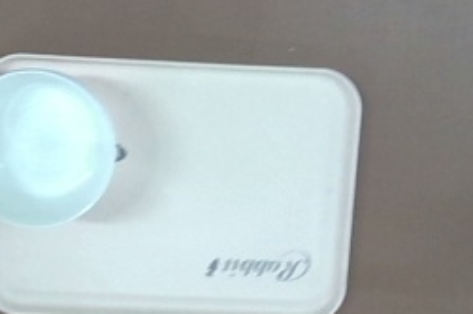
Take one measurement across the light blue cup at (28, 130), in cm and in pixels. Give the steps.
Real span ≈ 12.0 cm
Edges: (9, 74), (59, 222)
Span in the image = √((59 - 9)² + (222 - 74)²) = 156 px
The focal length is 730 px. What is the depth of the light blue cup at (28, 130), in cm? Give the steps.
Distance = focal length × real span / span in the image = 730 × 12.0 / 156 = 56.2 cm
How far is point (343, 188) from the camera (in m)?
0.609
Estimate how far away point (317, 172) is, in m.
0.606
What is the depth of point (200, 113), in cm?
59.6
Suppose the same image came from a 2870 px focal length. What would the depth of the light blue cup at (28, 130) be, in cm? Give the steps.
Distance = focal length × real span / span in the image = 2870 × 12.0 / 156 = 220.8 cm
